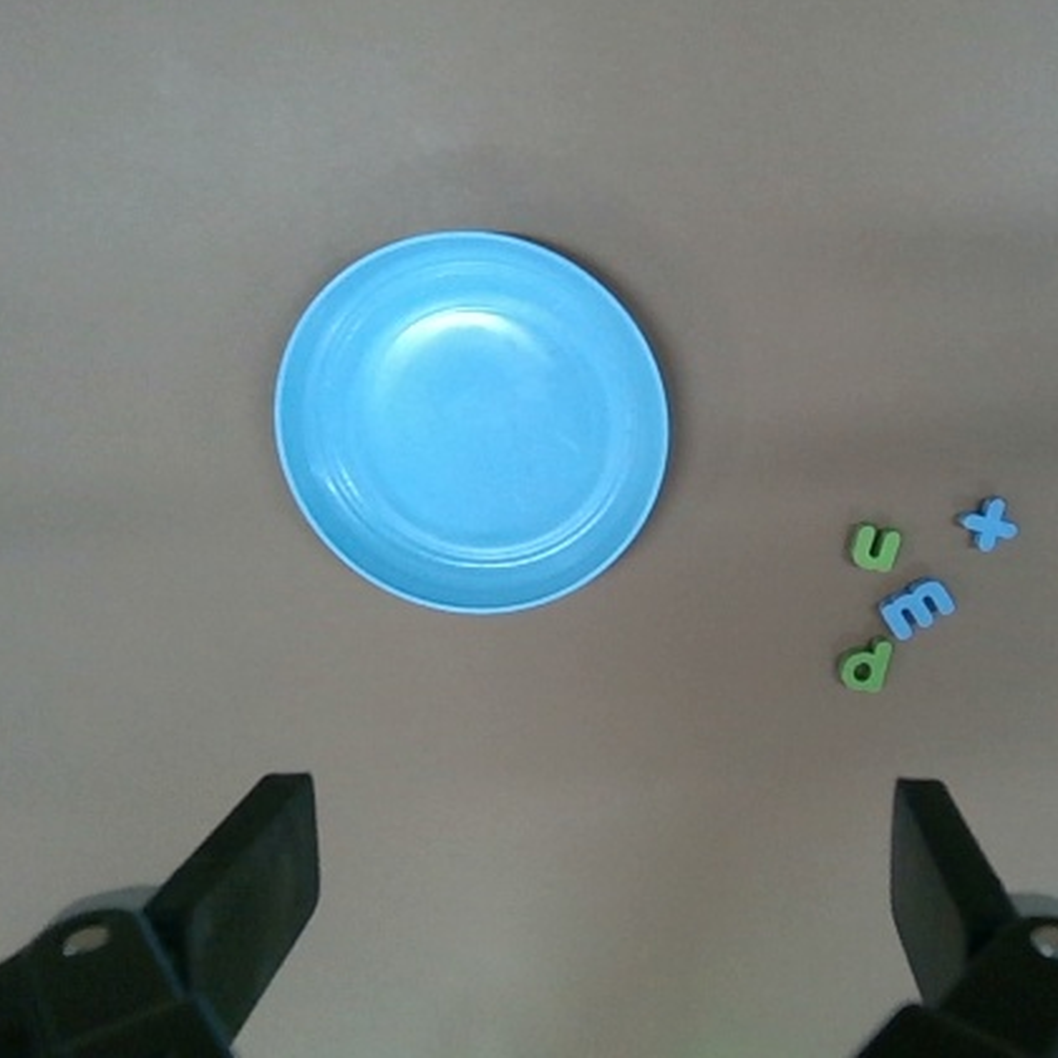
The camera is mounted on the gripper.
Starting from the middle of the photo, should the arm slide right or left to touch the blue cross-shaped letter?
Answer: right
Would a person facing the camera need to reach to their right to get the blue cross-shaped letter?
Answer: no
